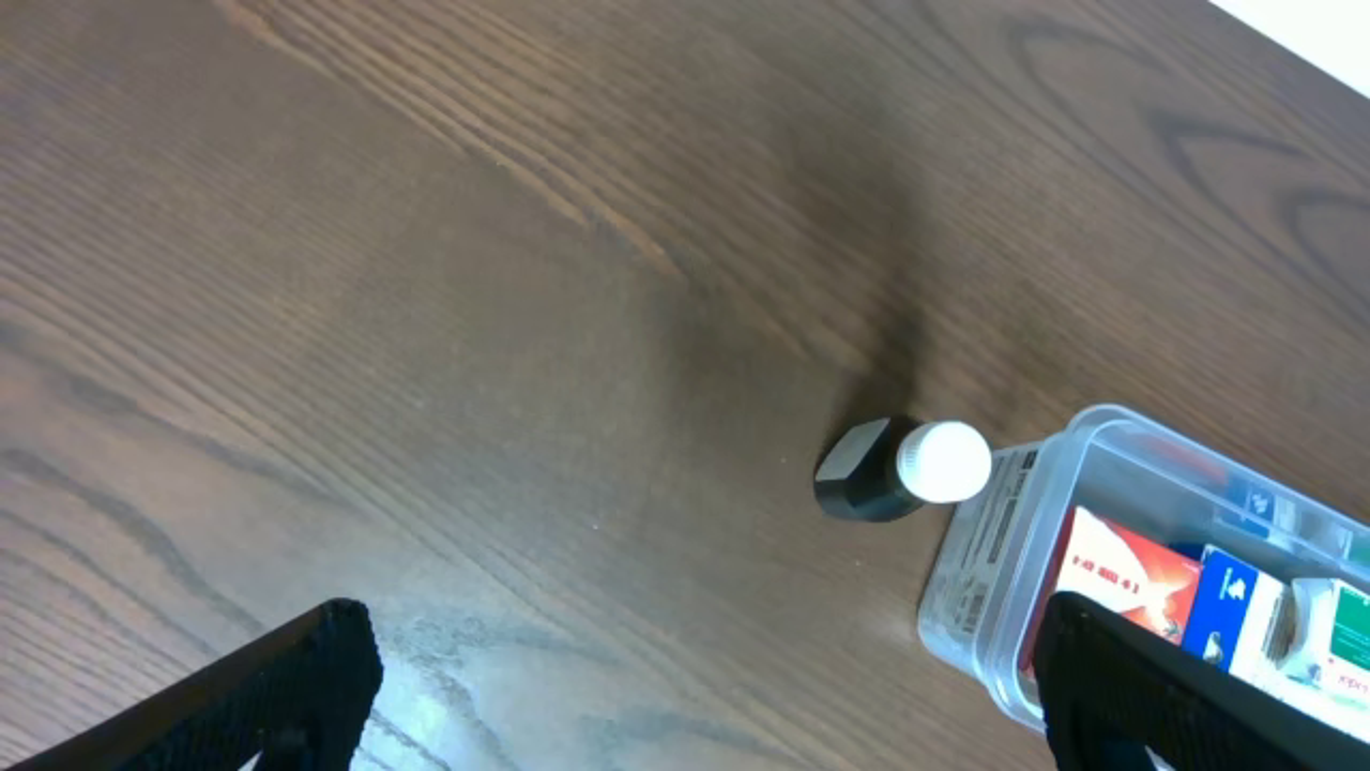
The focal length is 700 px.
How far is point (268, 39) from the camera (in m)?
0.367
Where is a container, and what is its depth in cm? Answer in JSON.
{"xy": [1120, 467], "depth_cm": 31.9}
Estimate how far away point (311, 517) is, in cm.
33.0
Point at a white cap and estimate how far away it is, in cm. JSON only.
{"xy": [945, 461], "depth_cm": 25.6}
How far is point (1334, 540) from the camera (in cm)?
30.1
